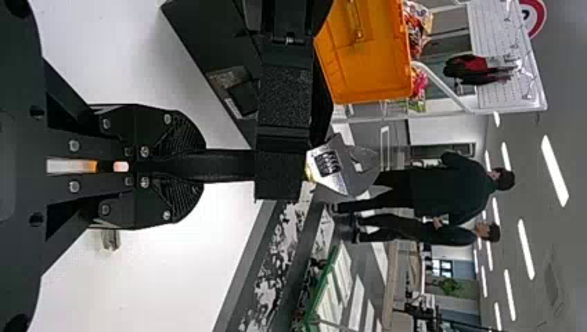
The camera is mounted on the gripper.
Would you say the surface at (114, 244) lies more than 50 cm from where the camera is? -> nope
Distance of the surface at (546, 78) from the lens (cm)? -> 499.7 cm
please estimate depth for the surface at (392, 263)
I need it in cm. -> 666.7 cm
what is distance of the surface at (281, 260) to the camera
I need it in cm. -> 230.3 cm
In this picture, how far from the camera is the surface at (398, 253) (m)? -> 6.992 m
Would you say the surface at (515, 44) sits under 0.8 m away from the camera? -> nope
